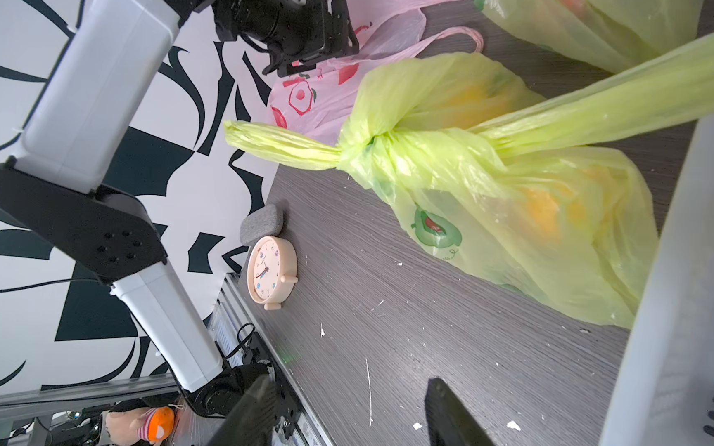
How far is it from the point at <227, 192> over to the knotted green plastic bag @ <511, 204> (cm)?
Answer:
I'd say 64.1 cm.
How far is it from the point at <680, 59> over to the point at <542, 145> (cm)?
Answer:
I'd say 5.1 cm.
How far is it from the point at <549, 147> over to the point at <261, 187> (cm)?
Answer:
I'd say 66.2 cm.
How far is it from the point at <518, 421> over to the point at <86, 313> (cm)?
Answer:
I'd say 75.8 cm.
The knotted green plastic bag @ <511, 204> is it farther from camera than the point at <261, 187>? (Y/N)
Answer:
N
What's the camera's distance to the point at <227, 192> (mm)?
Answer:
It's roughly 658 mm from the lens.
